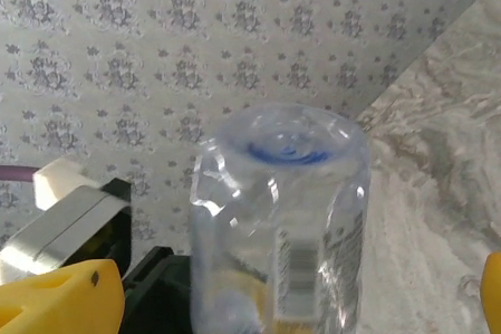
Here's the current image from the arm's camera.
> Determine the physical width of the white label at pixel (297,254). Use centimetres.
1.2 centimetres
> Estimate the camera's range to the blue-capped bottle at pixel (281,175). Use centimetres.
11.2 centimetres
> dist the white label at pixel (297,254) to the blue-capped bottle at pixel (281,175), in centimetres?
2.2 centimetres
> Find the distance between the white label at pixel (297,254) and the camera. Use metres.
0.116 metres
